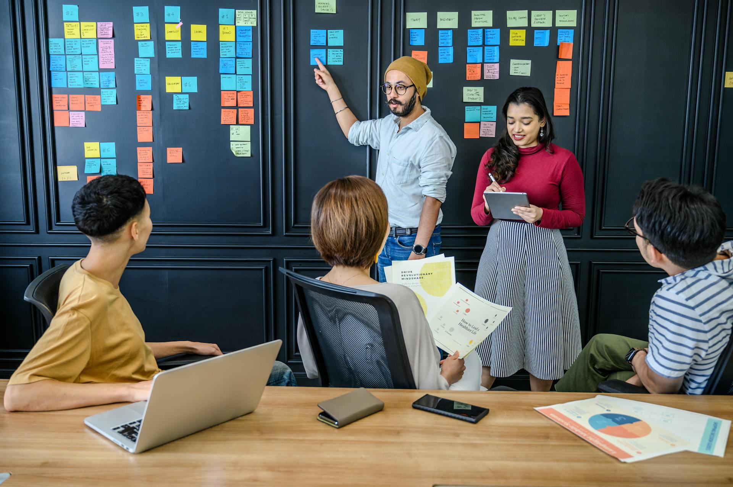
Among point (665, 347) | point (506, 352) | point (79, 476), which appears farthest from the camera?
point (506, 352)

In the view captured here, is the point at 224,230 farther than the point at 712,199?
Yes

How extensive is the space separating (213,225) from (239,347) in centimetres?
81

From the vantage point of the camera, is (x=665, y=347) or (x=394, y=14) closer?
(x=665, y=347)

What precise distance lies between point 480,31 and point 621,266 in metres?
1.66

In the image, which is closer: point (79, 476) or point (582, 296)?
point (79, 476)

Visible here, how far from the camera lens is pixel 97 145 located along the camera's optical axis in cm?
321

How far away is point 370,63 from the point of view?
311 cm

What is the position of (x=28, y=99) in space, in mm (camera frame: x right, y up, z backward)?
(-2057, 877, -3178)

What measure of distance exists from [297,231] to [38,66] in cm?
185

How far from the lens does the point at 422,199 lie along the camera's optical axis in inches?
114

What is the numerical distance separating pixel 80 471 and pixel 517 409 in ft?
2.85

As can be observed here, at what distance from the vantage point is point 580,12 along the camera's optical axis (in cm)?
306

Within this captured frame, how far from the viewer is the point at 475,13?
10.1ft

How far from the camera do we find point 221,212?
326 centimetres

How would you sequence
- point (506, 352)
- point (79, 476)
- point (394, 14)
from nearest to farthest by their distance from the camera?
point (79, 476) < point (506, 352) < point (394, 14)

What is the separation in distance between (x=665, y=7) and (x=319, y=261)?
100 inches

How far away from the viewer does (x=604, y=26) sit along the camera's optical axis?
10.1ft

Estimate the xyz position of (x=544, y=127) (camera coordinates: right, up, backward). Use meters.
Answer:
(0.85, 0.55, -2.50)

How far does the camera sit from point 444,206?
3.22 metres

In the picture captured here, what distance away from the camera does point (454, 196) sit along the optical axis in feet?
10.6

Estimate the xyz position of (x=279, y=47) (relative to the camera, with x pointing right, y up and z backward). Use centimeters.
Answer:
(-52, 118, -314)

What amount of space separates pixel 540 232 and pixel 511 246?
0.51ft
